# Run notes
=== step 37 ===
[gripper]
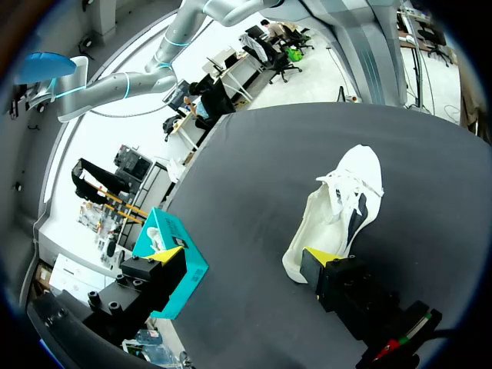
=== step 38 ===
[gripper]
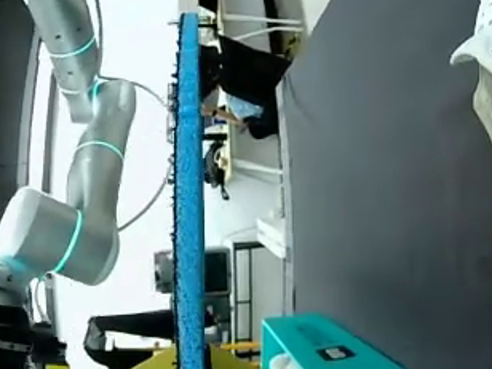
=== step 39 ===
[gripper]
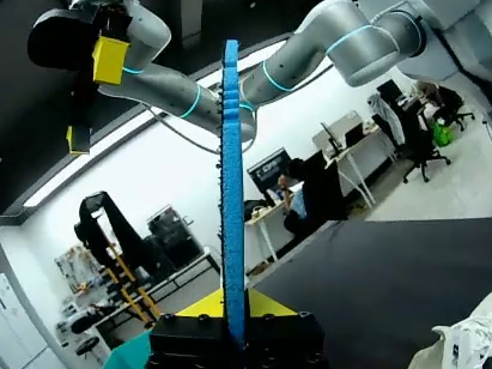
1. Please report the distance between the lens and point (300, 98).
3653 mm
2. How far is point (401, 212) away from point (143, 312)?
3183 mm
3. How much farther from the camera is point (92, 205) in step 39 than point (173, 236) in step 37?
1611 mm
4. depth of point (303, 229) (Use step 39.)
2564 mm
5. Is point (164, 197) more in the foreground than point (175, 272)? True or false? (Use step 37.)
false
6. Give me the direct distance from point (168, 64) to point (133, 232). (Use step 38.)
1778 mm
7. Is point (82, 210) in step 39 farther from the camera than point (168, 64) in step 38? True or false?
false
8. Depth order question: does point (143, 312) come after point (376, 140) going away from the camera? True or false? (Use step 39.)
false
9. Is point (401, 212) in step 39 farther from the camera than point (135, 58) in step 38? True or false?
false
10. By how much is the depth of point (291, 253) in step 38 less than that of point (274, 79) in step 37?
1697 mm
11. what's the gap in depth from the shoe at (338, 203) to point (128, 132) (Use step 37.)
2083 mm
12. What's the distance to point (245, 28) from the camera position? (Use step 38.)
3228 mm
